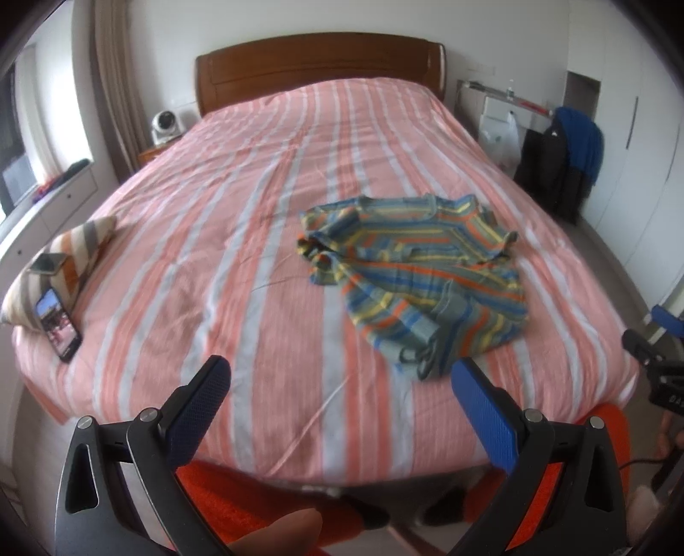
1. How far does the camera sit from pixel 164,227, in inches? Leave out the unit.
19.2
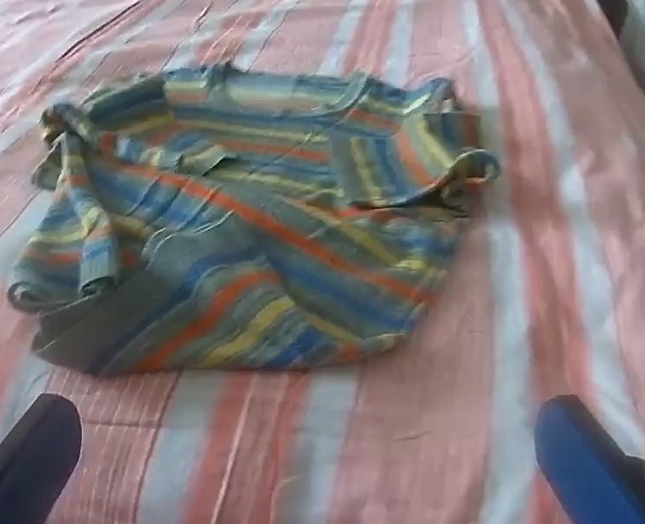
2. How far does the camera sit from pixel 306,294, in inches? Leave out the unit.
14.3
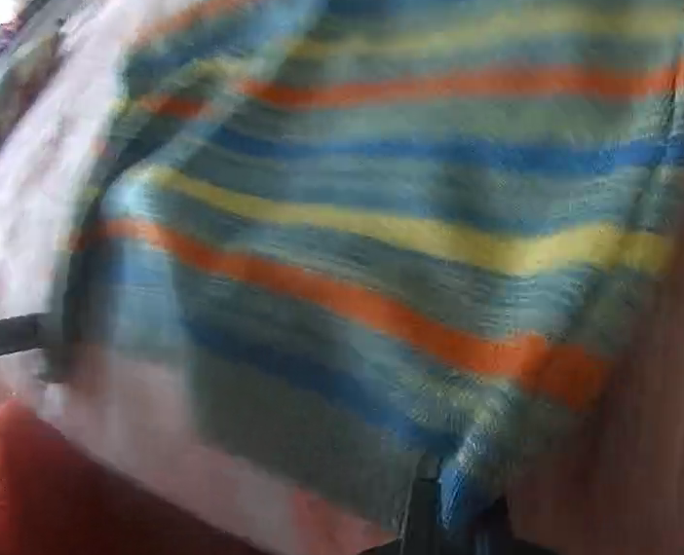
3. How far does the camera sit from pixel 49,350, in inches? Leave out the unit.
12.2
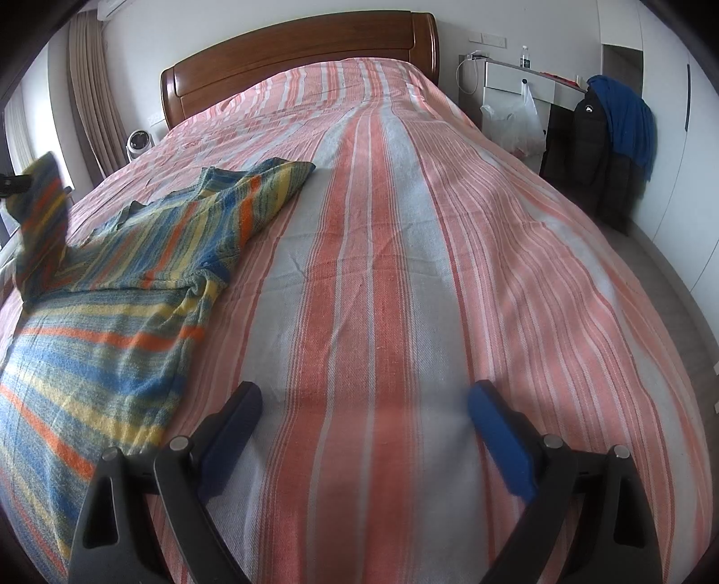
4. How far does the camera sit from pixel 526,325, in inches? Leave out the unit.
4.2
